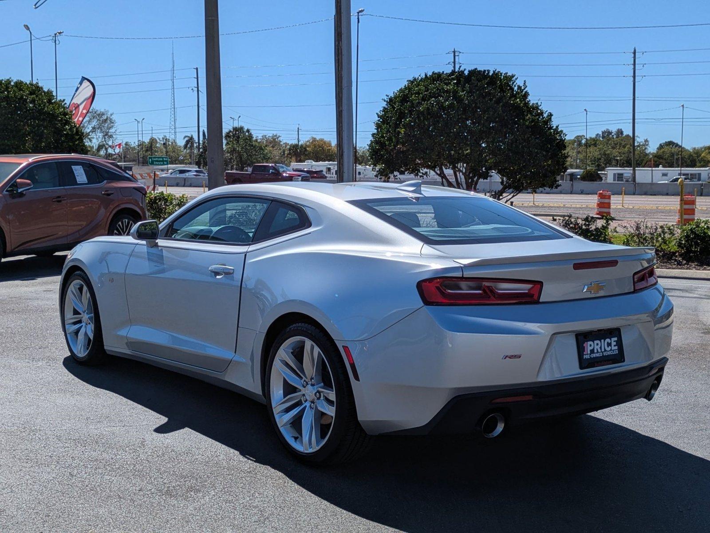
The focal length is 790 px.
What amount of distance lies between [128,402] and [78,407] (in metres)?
0.33

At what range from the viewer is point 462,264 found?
375 cm

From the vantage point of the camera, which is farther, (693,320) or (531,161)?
(531,161)

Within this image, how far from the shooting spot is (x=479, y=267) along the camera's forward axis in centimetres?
377

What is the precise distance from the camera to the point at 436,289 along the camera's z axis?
147 inches

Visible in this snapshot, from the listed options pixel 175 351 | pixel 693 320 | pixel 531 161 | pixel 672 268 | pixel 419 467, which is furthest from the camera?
pixel 531 161

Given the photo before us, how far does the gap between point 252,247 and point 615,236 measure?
36.7 feet

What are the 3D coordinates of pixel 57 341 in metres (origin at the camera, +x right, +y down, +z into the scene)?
(-2.76, 0.69, 7.30)

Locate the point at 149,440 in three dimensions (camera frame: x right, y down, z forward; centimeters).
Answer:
(-123, 104, 470)

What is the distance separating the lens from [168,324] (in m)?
5.33

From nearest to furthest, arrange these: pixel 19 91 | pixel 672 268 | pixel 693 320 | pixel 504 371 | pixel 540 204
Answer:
1. pixel 504 371
2. pixel 693 320
3. pixel 672 268
4. pixel 19 91
5. pixel 540 204

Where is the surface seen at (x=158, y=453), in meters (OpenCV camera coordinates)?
(-1.12, 1.07, 4.49)

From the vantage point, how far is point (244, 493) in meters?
3.95

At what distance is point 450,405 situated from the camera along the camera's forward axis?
368cm

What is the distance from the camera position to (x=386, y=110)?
17.5m

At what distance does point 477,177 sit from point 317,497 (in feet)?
45.1

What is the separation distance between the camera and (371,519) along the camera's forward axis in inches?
145

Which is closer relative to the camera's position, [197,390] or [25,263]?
[197,390]

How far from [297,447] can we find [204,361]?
3.27 feet

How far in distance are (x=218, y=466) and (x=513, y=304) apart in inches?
72.7

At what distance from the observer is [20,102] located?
837 inches

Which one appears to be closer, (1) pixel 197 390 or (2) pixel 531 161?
(1) pixel 197 390

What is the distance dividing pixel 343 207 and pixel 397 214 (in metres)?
0.32
